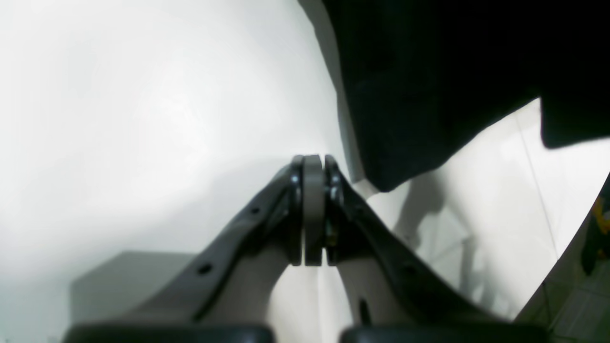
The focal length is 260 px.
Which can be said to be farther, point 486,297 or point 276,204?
point 486,297

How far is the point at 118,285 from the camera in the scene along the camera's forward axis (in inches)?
3.49

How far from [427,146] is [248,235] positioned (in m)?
0.122

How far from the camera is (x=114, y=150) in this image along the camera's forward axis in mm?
89

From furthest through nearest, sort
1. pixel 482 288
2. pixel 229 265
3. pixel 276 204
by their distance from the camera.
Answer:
pixel 482 288, pixel 276 204, pixel 229 265

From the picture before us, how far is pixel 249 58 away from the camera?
108 millimetres

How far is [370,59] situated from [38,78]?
133mm

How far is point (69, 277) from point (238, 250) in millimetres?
63

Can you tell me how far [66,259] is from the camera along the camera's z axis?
8.3 centimetres

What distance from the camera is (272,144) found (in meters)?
0.112

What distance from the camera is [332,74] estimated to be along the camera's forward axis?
0.411 feet

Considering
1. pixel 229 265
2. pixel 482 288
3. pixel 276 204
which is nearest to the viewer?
pixel 229 265

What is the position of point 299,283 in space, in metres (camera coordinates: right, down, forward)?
(-0.005, 0.049, 0.116)

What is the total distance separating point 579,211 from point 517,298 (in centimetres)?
12.1

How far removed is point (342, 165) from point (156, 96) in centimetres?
8.3

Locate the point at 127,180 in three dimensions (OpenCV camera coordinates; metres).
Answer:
(-0.064, 0.002, 0.090)

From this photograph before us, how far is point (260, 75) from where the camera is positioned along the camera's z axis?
0.361ft

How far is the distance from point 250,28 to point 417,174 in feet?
0.375

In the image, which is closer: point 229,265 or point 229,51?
point 229,265

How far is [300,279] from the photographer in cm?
11.6

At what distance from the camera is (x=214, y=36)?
0.102 meters

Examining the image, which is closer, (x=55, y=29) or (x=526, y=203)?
(x=55, y=29)

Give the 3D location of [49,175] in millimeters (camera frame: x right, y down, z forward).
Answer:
(-83, 0, 81)
